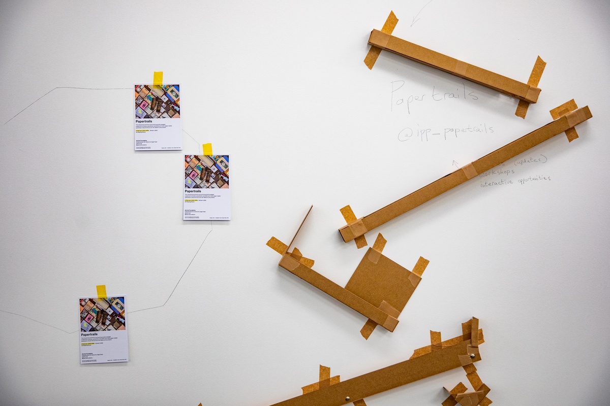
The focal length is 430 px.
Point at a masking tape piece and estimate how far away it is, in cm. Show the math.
Location: (376, 49)
Endpoints: (367, 66), (393, 11)
Apparent size = sqrt((393 - 367)^2 + (66 - 11)^2) = 61 px
True size: about 19.1 cm
Distance from the camera = focal length * true size / apparent size = 430 * 19.1 / 61 = 134.6 cm
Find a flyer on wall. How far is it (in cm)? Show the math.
Location: (103, 330)
Endpoints: (101, 298), (103, 363)
Apparent size = sqrt((103 - 101)^2 + (363 - 298)^2) = 65 px
True size: about 20.9 cm
Distance from the camera = focal length * true size / apparent size = 430 * 20.9 / 65 = 138.3 cm
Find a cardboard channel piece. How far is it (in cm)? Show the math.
Location: (469, 171)
Endpoints: (341, 235), (589, 110)
Apparent size = sqrt((589 - 341)^2 + (235 - 110)^2) = 278 px
True size: about 86.9 cm
Distance from the camera = focal length * true size / apparent size = 430 * 86.9 / 278 = 134.4 cm
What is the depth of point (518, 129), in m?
1.361
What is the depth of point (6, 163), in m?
1.362
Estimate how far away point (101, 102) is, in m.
1.361
